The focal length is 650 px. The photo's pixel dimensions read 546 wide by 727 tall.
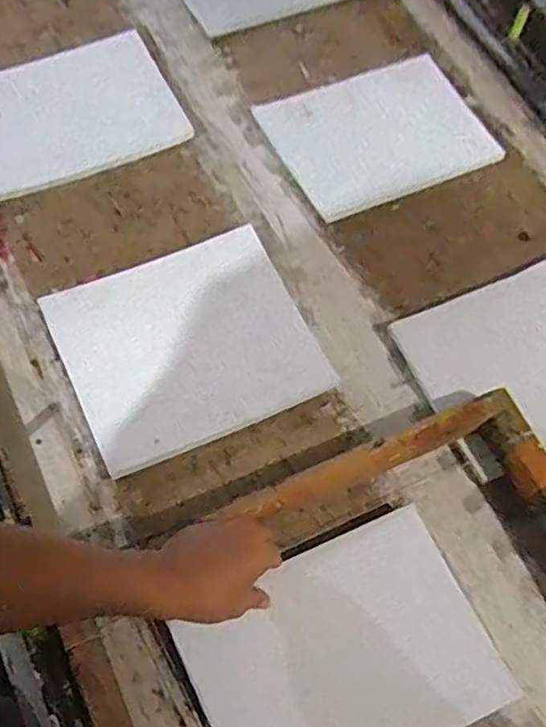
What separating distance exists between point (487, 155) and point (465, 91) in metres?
0.120

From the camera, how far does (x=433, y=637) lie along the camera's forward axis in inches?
22.74

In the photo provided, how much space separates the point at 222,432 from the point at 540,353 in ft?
1.232

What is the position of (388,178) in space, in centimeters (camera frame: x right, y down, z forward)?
(14.5, -23.1, 87.2)

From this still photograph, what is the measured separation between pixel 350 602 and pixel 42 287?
0.496m

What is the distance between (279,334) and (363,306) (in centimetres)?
11.8

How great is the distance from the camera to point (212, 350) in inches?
28.82

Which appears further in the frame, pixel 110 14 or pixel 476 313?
pixel 110 14

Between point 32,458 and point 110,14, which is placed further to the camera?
point 110,14

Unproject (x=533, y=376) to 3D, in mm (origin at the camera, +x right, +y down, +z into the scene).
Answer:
(293, 18, 750)

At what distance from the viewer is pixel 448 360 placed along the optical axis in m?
0.751

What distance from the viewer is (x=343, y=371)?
0.756m

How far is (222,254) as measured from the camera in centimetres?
79.1

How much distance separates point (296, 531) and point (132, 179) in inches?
19.17

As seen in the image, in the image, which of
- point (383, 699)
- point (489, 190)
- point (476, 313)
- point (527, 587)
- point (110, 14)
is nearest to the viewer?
point (383, 699)

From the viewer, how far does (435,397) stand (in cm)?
73.5

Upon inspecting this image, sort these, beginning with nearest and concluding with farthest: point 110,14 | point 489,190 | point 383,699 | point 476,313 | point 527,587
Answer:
point 383,699 → point 527,587 → point 476,313 → point 489,190 → point 110,14

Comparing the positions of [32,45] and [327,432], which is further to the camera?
[32,45]

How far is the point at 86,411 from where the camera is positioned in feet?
2.284

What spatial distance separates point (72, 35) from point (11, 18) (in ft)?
0.341

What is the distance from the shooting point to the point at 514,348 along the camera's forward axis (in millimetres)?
758

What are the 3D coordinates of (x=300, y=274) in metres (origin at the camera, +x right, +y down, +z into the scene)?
(0.032, -0.104, 0.806)

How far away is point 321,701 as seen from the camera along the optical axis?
558 millimetres
